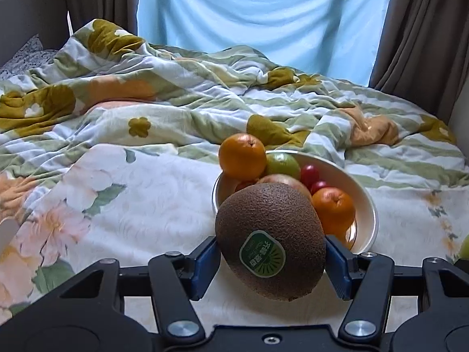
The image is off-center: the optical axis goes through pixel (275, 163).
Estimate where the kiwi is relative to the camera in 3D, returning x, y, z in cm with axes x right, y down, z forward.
[-0.1, 2.6, 11.9]
